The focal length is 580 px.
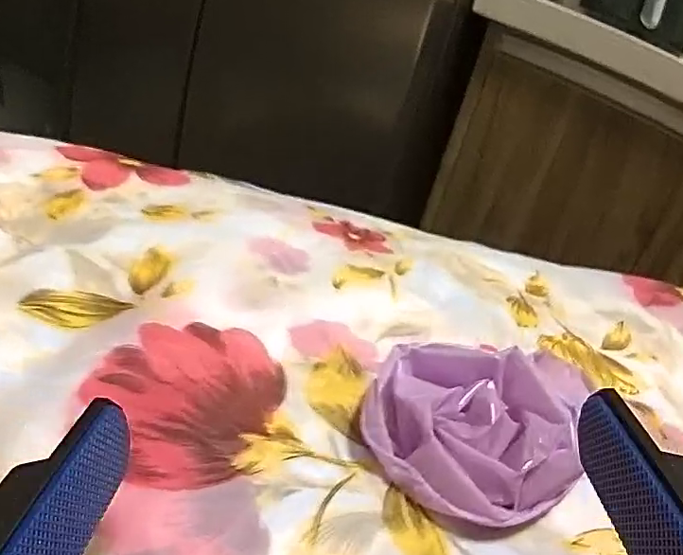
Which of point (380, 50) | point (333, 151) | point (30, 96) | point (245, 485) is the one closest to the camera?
point (245, 485)

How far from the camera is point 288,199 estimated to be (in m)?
0.335

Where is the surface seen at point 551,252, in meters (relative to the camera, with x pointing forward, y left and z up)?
(0.783, -0.297, 0.034)

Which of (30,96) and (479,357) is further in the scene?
(30,96)

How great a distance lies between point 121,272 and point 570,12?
64.0 cm

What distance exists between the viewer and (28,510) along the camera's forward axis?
0.075 meters

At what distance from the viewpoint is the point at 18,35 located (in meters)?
0.938

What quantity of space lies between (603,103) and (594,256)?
0.696 feet

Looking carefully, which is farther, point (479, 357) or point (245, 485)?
point (479, 357)

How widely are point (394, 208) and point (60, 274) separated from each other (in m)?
0.642

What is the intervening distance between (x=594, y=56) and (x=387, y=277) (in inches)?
21.09

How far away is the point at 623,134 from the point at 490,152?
0.632 feet

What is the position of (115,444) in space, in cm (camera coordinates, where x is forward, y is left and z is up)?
(10.8, 4.6, -3.4)

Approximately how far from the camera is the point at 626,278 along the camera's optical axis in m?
0.403

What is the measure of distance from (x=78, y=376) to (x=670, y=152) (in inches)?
28.34

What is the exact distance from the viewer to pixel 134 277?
231 mm

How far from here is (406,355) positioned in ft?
0.640

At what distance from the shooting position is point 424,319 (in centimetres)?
26.3

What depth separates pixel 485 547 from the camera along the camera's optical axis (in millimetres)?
167

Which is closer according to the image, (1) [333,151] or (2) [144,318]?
(2) [144,318]

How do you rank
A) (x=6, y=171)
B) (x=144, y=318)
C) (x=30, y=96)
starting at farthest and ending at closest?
(x=30, y=96) > (x=6, y=171) > (x=144, y=318)

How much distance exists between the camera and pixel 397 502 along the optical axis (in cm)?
17.5

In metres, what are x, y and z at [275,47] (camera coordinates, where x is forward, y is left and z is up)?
(0.734, 0.090, 0.309)
